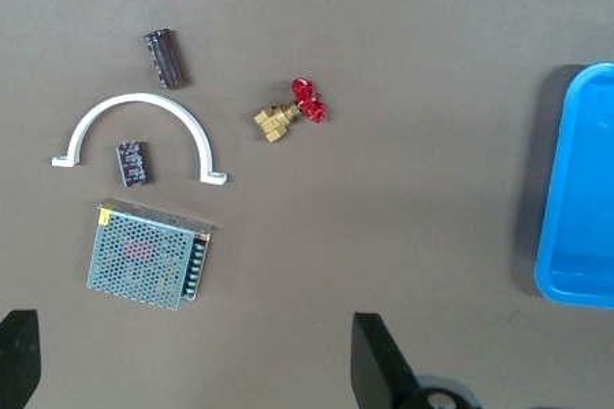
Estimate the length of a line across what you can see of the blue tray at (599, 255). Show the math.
Physical span: about 26.1 cm
Edges: (598, 64), (598, 305)
Apparent span = 305 - 64 = 241 px
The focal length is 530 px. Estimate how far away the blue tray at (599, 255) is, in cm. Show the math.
Depth = focal length * physical span / apparent span = 530 * 26.1 / 241 = 57.4 cm
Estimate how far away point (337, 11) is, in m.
0.575
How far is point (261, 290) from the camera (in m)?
0.634
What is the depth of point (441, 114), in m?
0.584
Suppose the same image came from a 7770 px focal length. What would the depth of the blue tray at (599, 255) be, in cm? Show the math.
Depth = focal length * physical span / apparent span = 7770 * 26.1 / 241 = 841.5 cm
